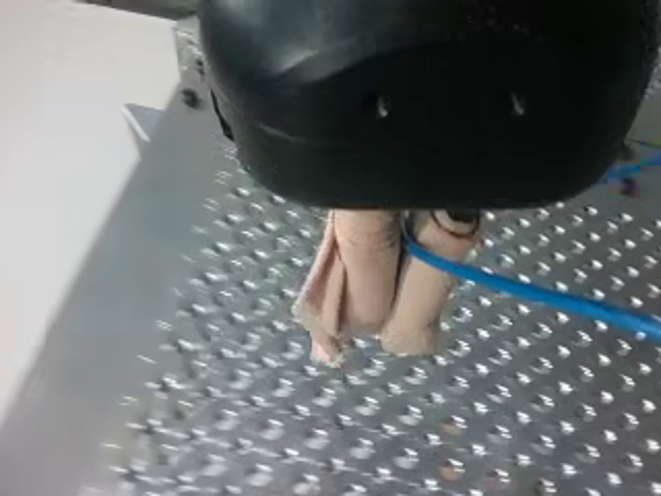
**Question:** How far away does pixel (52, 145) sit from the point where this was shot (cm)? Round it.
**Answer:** 42 cm, roughly.

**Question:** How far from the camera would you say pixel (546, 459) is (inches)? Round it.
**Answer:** Close to 11 in.

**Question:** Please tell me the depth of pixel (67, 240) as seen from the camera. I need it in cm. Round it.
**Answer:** I'd estimate 37 cm.

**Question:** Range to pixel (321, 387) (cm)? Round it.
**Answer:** Estimated at 29 cm.

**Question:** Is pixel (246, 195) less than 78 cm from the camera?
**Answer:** Yes.

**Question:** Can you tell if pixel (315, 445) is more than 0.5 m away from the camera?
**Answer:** No.

